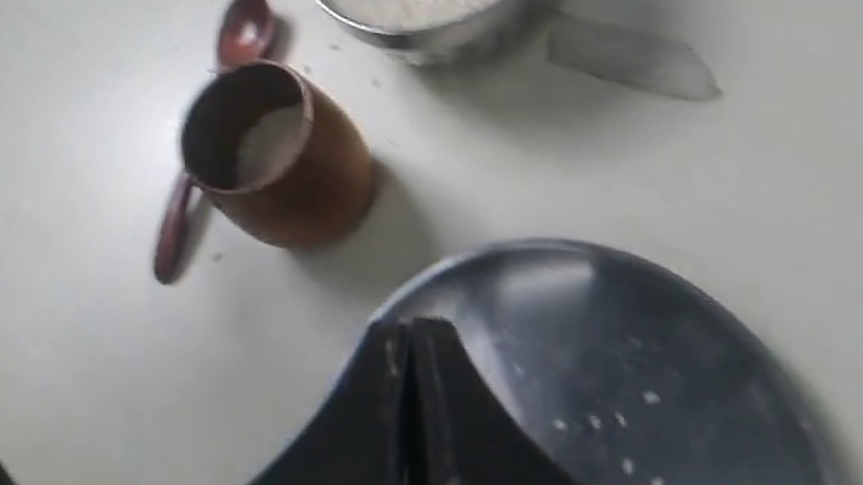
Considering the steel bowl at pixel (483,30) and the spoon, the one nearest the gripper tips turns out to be the steel bowl.
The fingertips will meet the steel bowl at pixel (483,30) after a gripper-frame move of 3.4 cm to the right, 2.4 cm up and 22.3 cm forward.
